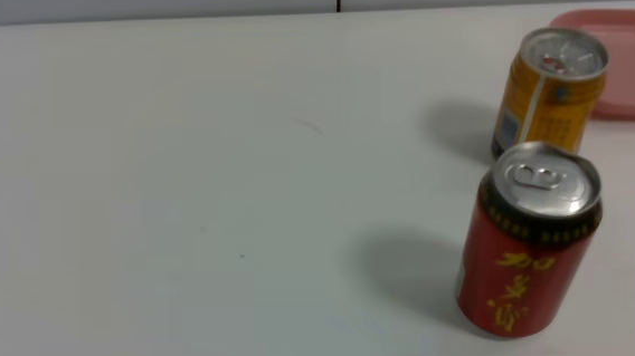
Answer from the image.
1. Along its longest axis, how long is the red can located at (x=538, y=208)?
0.126 m
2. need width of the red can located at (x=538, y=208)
0.063 m
